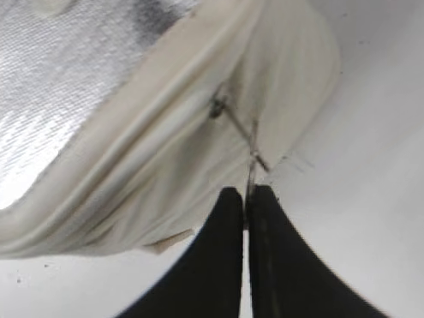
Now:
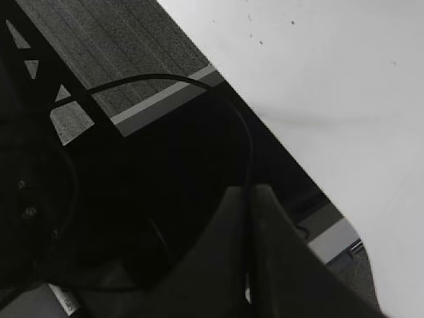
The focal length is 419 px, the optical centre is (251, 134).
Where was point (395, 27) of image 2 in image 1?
[131, 277]
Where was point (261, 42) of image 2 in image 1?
[24, 277]
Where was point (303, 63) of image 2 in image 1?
[58, 302]
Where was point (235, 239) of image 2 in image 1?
on the gripper
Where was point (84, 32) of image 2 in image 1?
out of view
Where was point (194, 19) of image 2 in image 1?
out of view
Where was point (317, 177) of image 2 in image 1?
out of view
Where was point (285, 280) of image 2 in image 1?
on the gripper
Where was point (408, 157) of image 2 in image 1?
out of view
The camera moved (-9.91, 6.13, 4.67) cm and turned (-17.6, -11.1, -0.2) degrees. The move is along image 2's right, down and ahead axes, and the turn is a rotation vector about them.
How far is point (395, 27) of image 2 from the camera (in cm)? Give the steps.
Same point in image 1: (131, 277)
Lens distortion: small
With the camera's turn undone = (131, 277) rotated by (17.6, 11.1, 0.2) degrees = (219, 140)
Shift in x = 219 − 395 = -176 px
Pixels from centre = 219 − 251 = -32 px
Depth = (focal length × move right − pixels from centre × move ahead) ÷ shift = (419 × (-9.91) − (-32) × 4.67) ÷ (-176) = (-4152.29 − (-149.44)) ÷ (-176) = -4002.85 ÷ (-176) = 22.7 cm
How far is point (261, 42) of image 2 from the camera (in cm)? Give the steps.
Same point in image 1: (24, 277)
Lens distortion: small
With the camera's turn undone = (24, 277) rotated by (17.6, 11.1, 0.2) degrees = (129, 137)
Shift in x = 129 − 261 = -132 px
Pixels from centre = 129 − 251 = -122 px
Depth = (focal length × move right − pixels from centre × move ahead) ÷ shift = (419 × (-9.91) − (-122) × 4.67) ÷ (-132) = (-4152.29 − (-569.74)) ÷ (-132) = -3582.55 ÷ (-132) = 27.1 cm
